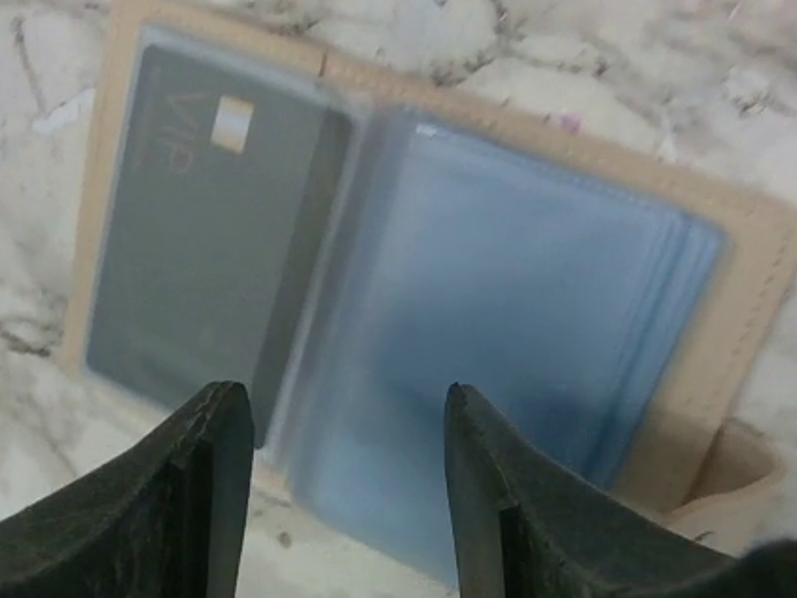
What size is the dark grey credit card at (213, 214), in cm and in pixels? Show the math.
Actual span ≈ 8.5 cm
Endpoints: (162, 401), (252, 74)
Span in the image = √((252 - 162)² + (401 - 74)²) = 339 px
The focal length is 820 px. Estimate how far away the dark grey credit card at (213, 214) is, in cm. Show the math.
Depth = focal length · actual span / span in the image = 820 · 8.5 / 339 = 20.6 cm
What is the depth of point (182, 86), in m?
0.195
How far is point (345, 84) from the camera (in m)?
0.176
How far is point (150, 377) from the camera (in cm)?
21.2
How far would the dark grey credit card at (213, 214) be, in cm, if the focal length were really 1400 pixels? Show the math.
Depth = focal length · actual span / span in the image = 1400 · 8.5 / 339 = 35.1 cm
